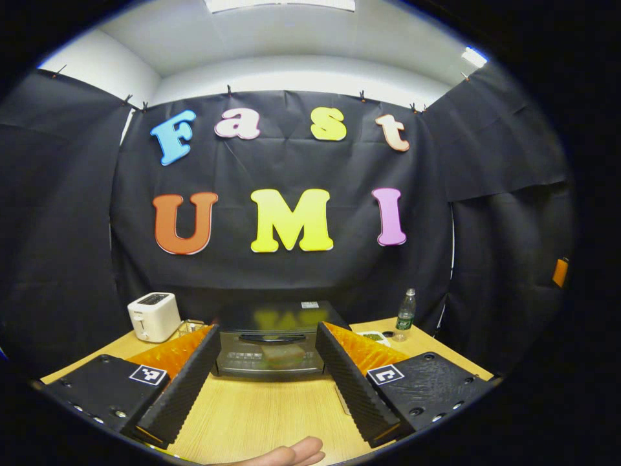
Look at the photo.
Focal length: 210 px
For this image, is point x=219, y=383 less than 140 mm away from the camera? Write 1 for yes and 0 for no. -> 0
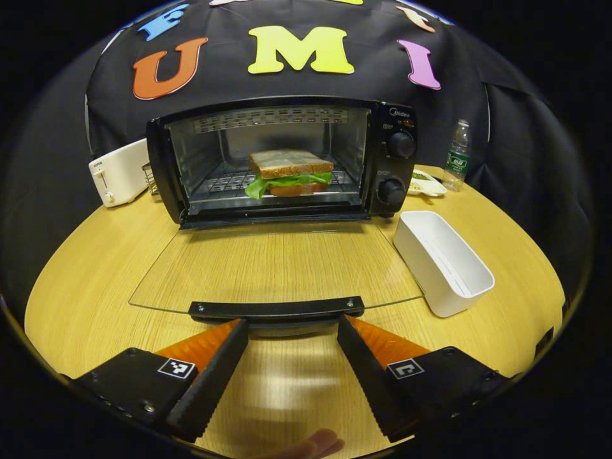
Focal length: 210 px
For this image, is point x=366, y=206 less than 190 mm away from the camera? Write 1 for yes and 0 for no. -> 0
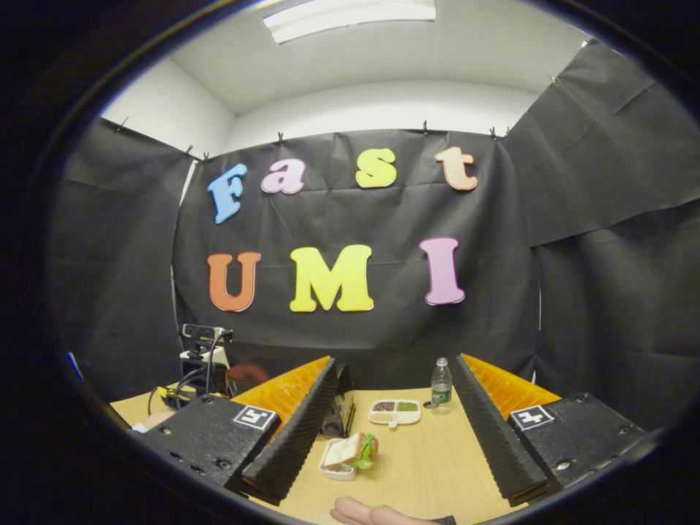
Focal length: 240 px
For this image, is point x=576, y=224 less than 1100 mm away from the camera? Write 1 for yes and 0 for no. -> 1
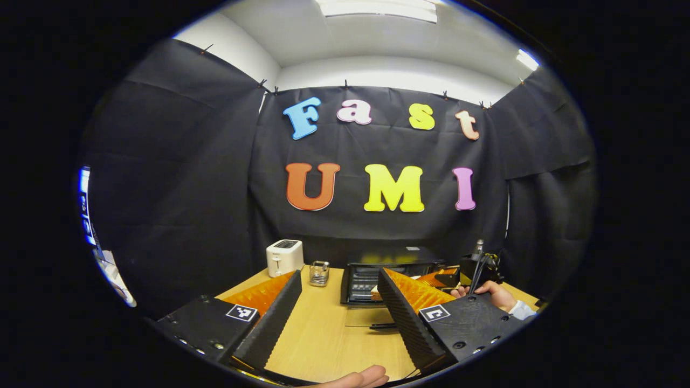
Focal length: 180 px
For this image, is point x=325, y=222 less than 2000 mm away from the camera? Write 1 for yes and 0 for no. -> 1
